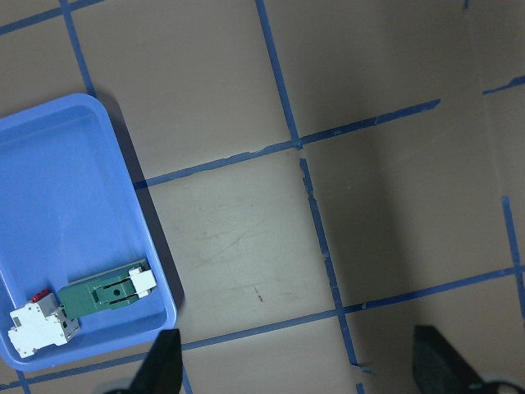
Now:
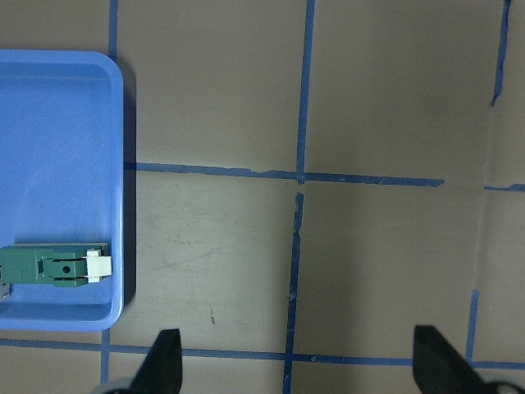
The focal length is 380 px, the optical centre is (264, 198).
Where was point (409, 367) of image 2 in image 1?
[459, 288]
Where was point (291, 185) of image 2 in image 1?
[291, 153]
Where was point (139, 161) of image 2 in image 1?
[147, 177]
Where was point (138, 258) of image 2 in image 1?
[176, 263]
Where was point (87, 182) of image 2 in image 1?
[109, 211]
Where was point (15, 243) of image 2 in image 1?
[69, 282]
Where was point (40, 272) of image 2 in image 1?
[97, 301]
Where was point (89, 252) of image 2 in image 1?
[130, 271]
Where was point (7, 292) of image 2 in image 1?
[78, 326]
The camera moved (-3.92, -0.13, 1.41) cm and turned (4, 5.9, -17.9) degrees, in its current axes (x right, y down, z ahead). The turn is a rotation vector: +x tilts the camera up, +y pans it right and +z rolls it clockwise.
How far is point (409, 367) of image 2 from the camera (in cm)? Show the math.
Match in image 1: (459, 288)
Lens distortion: small
Without the rotation = (459, 288) rotated by (-4, -5.9, 17.9) degrees = (377, 361)
Parallax in x = 377 − 409 = -32 px
Pixels from centre = 377 − 264 = 113 px
Depth = (focal length × move right − pixels from centre × move ahead) ÷ parallax = (380 × (-3.92) − 113 × 1.41) ÷ (-32) = (-1489.6 − 159.33) ÷ (-32) = -1648.93 ÷ (-32) = 51.5 cm
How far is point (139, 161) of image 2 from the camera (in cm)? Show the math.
Match in image 1: (147, 177)
Lens distortion: small
Without the rotation = (147, 177) rotated by (-4, -5.9, 17.9) degrees = (112, 161)
Parallax in x = 112 − 139 = -27 px
Pixels from centre = 112 − 264 = -152 px
Depth = (focal length × move right − pixels from centre × move ahead) ÷ parallax = (380 × (-3.92) − (-152) × 1.41) ÷ (-27) = (-1489.6 − (-214.32)) ÷ (-27) = -1275.28 ÷ (-27) = 47.2 cm
